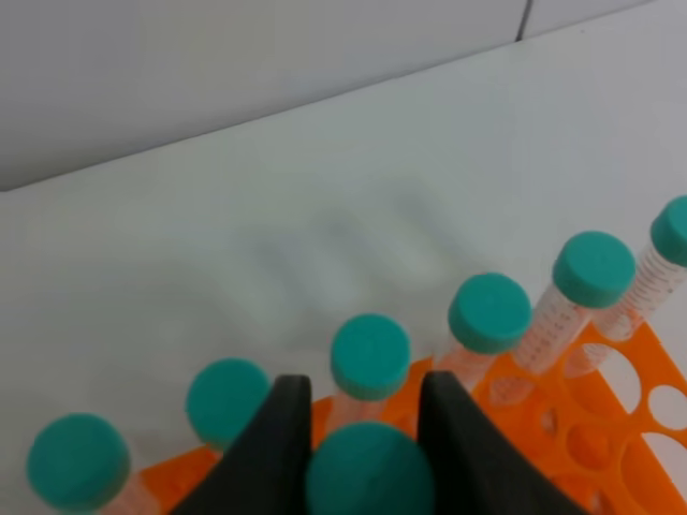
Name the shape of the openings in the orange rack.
Round, circular holes.

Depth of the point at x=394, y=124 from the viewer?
Maybe 41.0cm.

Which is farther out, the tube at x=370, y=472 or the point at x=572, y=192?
It would be the point at x=572, y=192.

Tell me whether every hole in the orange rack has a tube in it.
No, some are empty.

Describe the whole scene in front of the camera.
Several clear tubes with teal-green caps stand along an orange rack with round holes, on a pale surface. Dark gripper fingers reach in from the bottom edge, with another green cap between them. A pale wall or panel runs across the top.

